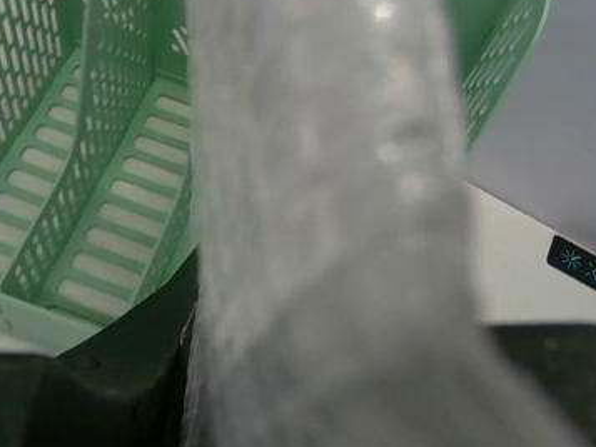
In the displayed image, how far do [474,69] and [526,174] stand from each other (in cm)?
16.9

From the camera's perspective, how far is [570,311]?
0.577m

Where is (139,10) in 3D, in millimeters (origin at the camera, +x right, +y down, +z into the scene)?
(-116, -155, 461)

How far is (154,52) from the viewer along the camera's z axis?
1.804 ft

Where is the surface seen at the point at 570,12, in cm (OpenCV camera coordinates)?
(18.5, -14.4, 44.1)

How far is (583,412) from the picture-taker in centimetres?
3.3

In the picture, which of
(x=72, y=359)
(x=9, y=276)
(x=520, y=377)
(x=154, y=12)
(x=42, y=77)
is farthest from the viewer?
(x=42, y=77)

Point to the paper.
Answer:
(319,94)

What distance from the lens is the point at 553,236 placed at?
2.004 feet

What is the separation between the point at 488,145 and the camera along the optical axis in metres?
0.578

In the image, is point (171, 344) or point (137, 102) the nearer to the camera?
point (171, 344)

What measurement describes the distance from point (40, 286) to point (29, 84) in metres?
0.165

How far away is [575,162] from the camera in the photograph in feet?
1.796

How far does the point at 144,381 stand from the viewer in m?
0.069

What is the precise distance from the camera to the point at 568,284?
59.0 cm

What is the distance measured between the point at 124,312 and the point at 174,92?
1.682 feet

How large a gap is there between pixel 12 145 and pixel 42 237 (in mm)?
108

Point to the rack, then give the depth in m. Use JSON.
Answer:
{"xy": [52, 145], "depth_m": 0.537}

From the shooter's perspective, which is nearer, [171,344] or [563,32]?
[171,344]
